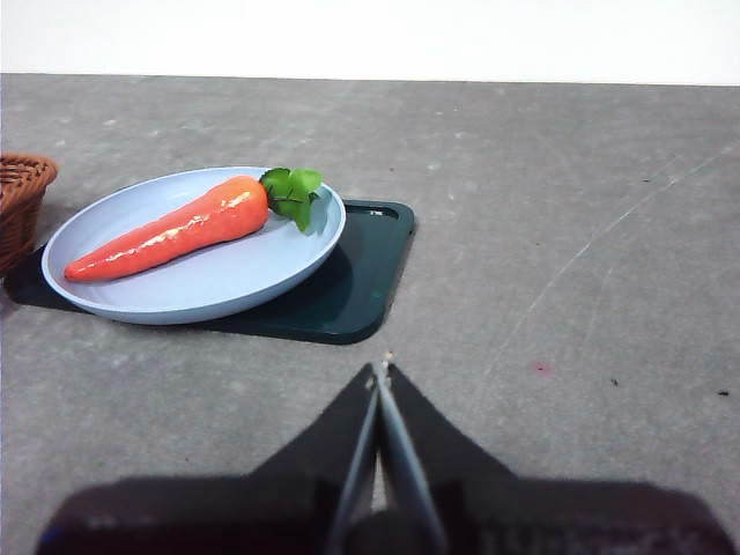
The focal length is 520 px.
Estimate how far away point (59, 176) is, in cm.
51.7
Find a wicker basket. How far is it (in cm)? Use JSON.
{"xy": [27, 174], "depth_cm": 38.2}
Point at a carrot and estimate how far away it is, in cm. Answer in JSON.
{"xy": [229, 213], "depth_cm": 36.9}
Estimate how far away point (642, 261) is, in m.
0.360
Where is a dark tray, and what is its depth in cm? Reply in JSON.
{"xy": [338, 306], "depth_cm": 32.6}
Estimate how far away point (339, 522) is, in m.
0.075
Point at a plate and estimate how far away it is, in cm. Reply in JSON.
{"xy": [227, 278], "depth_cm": 35.2}
